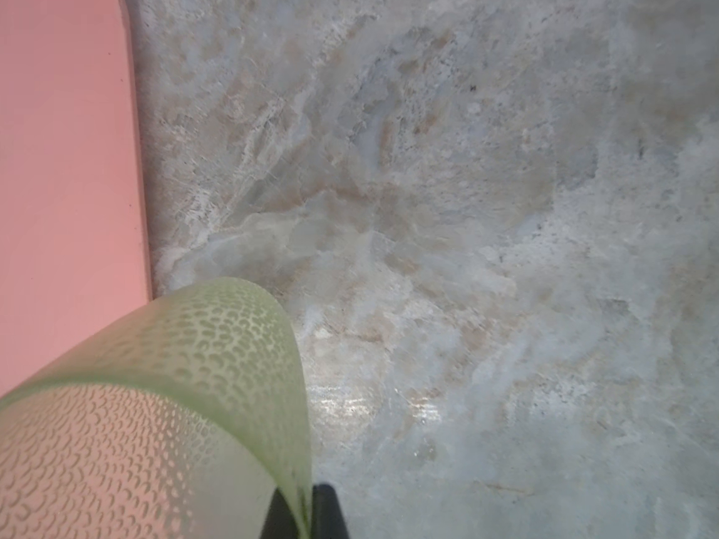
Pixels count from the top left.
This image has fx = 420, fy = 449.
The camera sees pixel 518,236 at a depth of 8.3 inches.
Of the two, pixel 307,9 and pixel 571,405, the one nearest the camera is pixel 307,9.
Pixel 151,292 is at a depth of 7.8 inches.
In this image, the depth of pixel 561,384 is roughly 8.8 inches.
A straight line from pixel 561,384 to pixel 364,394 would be 3.8 inches long.
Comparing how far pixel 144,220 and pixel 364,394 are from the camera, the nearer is pixel 144,220.
